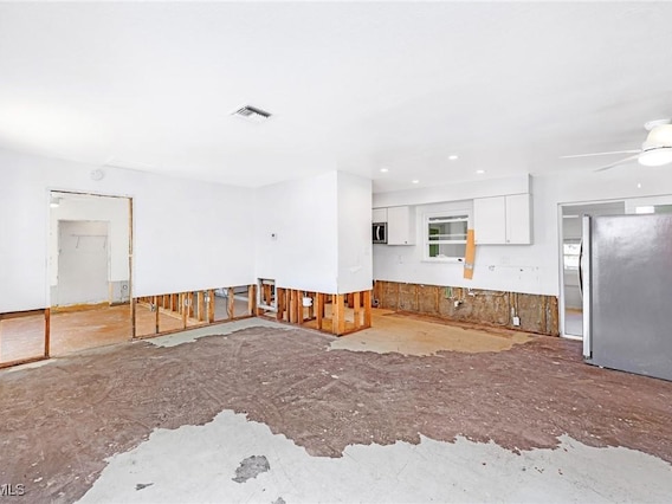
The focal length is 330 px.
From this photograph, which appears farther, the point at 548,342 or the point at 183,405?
the point at 548,342

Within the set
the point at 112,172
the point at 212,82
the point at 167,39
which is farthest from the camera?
the point at 112,172

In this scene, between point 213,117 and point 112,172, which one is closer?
point 213,117

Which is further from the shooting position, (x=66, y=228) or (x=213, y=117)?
(x=66, y=228)

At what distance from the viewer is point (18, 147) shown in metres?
3.73

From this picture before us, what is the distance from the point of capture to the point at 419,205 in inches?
279

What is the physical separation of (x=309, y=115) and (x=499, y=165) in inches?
132

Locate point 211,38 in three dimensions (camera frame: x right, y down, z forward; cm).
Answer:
(-72, -123, 185)

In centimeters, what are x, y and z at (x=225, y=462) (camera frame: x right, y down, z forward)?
(-74, 140, 215)

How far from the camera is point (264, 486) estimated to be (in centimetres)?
193

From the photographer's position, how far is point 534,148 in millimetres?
4175

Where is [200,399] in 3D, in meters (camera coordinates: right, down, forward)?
(-1.28, 1.39, 3.02)

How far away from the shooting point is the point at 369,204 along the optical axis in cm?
590

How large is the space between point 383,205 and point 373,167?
2.39 meters

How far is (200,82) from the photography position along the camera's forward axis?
234 centimetres

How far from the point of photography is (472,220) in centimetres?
646

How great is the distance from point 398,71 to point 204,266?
4.80 meters

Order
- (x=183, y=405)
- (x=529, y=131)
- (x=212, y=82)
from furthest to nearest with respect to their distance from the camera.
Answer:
1. (x=529, y=131)
2. (x=183, y=405)
3. (x=212, y=82)

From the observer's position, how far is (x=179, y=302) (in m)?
6.11

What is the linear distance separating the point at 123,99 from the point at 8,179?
2.66 m

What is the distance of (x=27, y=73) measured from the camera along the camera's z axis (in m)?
2.19

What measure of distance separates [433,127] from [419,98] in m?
0.73

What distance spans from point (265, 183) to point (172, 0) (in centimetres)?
470
